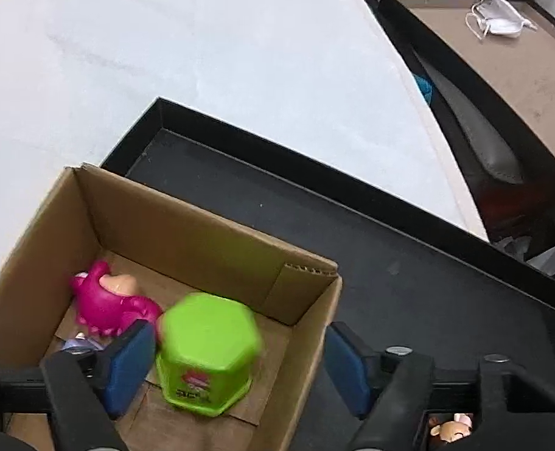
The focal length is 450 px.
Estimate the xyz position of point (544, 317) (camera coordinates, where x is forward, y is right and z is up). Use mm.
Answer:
(338, 233, -79)

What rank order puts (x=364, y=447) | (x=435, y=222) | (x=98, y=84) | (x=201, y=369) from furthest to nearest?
(x=98, y=84), (x=435, y=222), (x=201, y=369), (x=364, y=447)

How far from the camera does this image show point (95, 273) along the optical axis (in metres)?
0.253

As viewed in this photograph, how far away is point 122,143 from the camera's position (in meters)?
0.313

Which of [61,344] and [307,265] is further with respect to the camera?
[61,344]

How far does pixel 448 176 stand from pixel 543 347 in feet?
0.578

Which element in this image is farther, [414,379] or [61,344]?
[61,344]

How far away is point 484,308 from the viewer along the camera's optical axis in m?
0.334

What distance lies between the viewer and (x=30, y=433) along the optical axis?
0.702 ft

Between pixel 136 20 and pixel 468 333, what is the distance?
0.442 m

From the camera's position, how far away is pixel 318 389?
28.9 centimetres

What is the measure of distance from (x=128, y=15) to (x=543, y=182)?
0.492 m

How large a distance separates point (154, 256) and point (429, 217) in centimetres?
20.0

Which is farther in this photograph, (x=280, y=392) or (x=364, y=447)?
(x=280, y=392)

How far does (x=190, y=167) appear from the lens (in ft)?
1.149

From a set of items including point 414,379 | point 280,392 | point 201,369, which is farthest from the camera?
point 280,392

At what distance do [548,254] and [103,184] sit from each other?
0.642 metres

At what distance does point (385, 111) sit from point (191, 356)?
0.314 meters

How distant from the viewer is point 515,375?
0.081m

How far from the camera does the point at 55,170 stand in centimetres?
33.3

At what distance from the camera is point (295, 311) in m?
0.267

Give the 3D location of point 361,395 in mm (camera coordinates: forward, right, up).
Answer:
(99, 20, -39)

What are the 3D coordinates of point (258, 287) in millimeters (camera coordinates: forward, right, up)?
(260, -10, -36)
